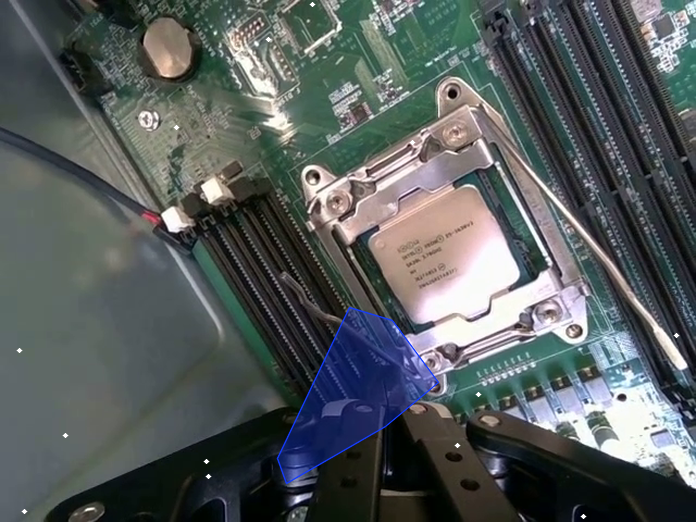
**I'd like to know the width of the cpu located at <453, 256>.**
about 4.4 centimetres

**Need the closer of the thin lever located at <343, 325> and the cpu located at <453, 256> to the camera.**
the cpu

